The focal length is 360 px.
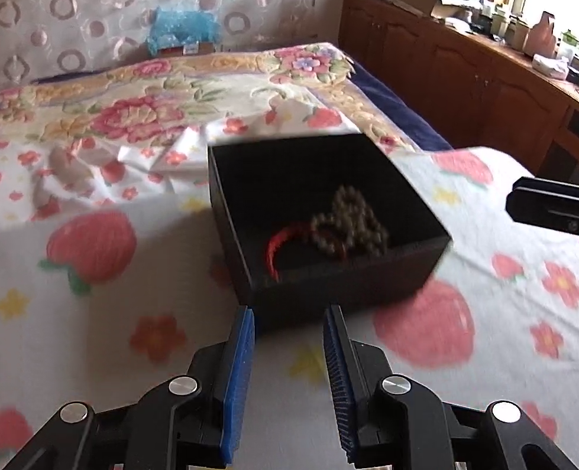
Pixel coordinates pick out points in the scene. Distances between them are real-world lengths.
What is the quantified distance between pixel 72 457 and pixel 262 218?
9.41 inches

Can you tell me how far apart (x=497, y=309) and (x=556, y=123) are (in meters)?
1.186

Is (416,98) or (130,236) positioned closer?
(130,236)

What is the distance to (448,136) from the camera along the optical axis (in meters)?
1.516

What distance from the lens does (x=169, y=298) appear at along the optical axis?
8.92 inches

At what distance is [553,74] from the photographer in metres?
0.999

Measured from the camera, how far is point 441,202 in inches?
12.77

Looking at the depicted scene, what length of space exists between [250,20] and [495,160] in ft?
5.987

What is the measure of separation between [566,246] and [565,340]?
127 mm

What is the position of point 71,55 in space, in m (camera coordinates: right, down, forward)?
(-1.156, -0.940, 1.498)

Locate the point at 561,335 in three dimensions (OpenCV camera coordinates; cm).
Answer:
(22.0, 8.3, 22.6)

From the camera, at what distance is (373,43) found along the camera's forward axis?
5.879 ft

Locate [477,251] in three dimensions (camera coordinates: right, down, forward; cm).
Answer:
(16.2, 1.5, 28.4)

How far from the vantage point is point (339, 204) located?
11.05 inches

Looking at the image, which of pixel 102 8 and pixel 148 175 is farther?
pixel 102 8

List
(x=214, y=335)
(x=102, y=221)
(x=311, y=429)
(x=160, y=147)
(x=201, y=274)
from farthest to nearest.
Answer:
(x=160, y=147) → (x=102, y=221) → (x=201, y=274) → (x=214, y=335) → (x=311, y=429)

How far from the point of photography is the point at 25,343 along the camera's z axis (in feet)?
0.604

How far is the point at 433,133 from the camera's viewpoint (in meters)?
1.015

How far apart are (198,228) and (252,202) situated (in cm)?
4.7

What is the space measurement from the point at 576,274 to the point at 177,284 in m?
0.358

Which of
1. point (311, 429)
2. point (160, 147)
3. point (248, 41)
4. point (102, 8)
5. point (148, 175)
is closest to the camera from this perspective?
point (311, 429)

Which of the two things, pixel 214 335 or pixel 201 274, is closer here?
pixel 214 335

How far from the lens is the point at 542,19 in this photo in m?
1.066
